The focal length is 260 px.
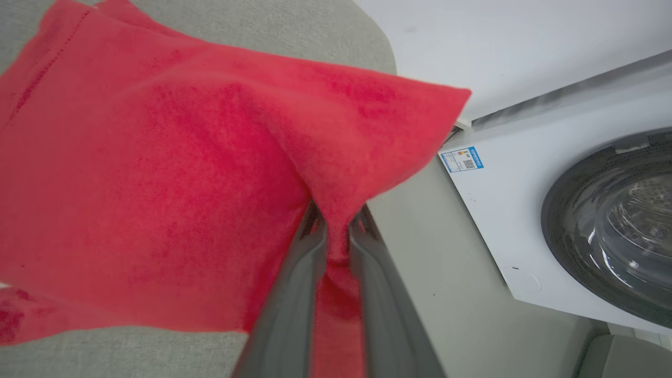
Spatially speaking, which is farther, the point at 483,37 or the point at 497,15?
the point at 483,37

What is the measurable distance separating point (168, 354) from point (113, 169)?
0.117 meters

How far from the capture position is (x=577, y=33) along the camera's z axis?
0.429m

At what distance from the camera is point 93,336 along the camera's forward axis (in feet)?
0.448

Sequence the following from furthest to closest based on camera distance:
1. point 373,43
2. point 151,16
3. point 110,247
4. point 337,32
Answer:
point 373,43
point 337,32
point 151,16
point 110,247

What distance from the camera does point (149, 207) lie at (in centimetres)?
14.8

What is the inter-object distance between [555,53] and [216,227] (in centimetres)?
65.3

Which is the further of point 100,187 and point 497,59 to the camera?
point 497,59

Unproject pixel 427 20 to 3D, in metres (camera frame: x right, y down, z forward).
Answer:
(0.172, -0.301, 0.465)

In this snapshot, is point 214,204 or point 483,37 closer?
point 214,204

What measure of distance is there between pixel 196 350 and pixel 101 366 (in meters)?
0.050

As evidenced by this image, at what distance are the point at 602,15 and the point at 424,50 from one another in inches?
11.45

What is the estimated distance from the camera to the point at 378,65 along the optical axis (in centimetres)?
30.0

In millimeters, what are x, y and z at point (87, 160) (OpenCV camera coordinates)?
(-140, -14, 143)

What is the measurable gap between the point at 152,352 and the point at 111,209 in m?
0.089

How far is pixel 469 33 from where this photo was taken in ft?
1.561

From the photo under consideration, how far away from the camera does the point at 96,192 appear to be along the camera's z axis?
143 mm

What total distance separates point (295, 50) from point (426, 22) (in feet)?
1.188

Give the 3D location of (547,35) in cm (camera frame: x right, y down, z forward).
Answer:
(38.7, -26.9, 44.7)

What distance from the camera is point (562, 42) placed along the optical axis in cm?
45.1

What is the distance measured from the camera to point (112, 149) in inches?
5.68

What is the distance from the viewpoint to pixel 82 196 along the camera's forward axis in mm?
140

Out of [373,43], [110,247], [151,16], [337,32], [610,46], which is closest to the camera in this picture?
[110,247]
